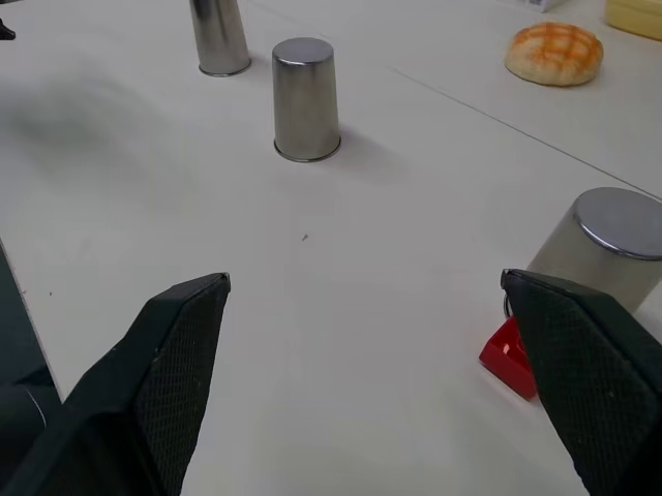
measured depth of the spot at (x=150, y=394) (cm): 6
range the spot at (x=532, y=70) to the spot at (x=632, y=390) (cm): 43
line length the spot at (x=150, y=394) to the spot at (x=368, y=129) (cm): 33
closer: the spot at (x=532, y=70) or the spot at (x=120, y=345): spot at (x=120, y=345)
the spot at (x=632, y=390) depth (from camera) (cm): 6
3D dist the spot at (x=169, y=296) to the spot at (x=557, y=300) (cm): 8
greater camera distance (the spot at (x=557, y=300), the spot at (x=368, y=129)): spot at (x=368, y=129)
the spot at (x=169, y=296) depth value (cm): 8
